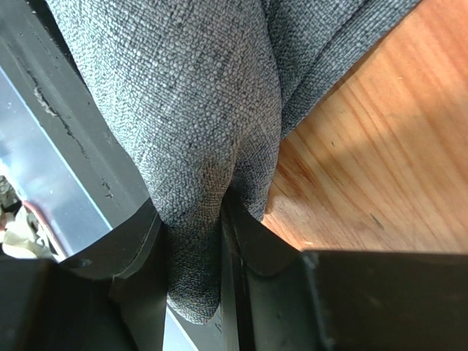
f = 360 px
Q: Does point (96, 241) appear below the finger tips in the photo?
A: Yes.
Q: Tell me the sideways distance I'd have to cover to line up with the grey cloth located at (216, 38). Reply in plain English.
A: The lateral shift required before the jaws line up with the grey cloth located at (216, 38) is 0.006 m to the right.
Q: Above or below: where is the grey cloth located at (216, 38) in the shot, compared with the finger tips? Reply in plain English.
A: The grey cloth located at (216, 38) appears above the finger tips in the shot.
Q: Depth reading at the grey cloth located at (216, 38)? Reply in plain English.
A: The grey cloth located at (216, 38) has a depth from the camera of 0.083 m.
